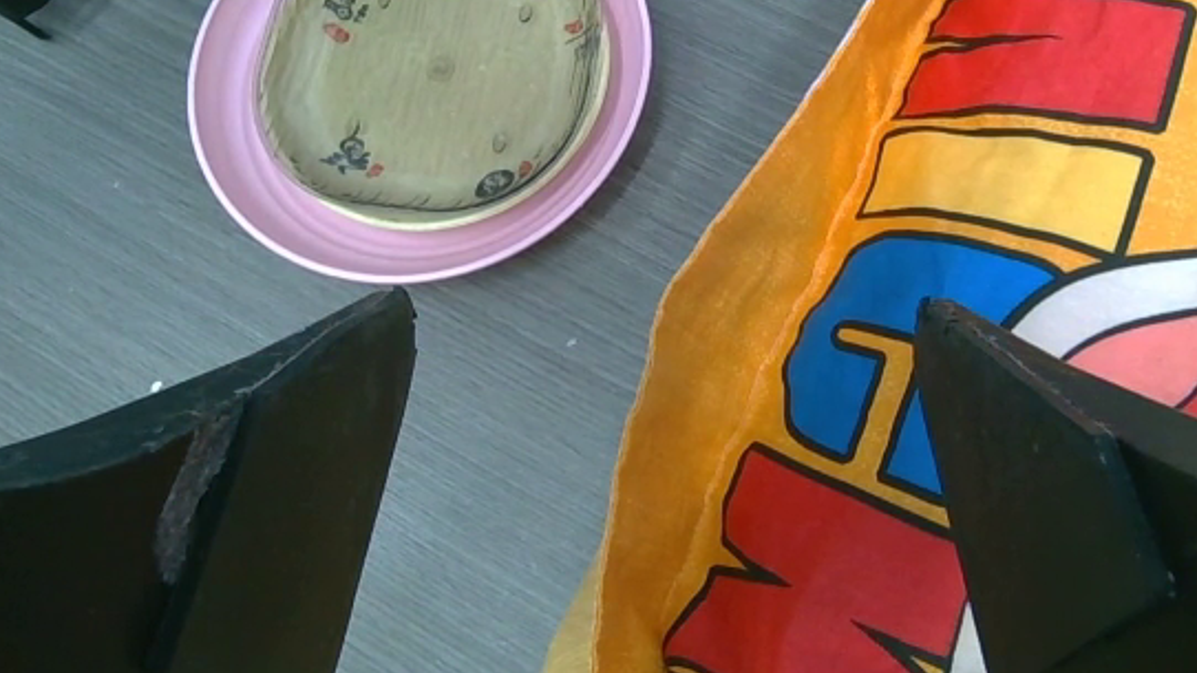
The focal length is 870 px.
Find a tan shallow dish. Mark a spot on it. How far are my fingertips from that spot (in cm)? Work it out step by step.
Where the fingertips would meet: pixel (658, 317), depth: about 14.9 cm
Tan shallow dish: pixel (433, 76), depth: about 38.2 cm
Forward = object depth - fingertip depth = 38.2 - 14.9 = 23.3 cm
Right of the fingertips: about -10.4 cm
Down from the fingertips: about -7.8 cm
Distance = sqrt(forward^2 + right^2 + down^2) = sqrt(23.3^2 + (-10.4)^2 + (-7.8)^2) = 26.7 cm
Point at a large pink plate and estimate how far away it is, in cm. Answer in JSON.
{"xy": [277, 212], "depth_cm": 35.0}
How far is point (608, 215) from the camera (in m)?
0.37
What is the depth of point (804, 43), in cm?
39.2
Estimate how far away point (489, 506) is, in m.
0.33
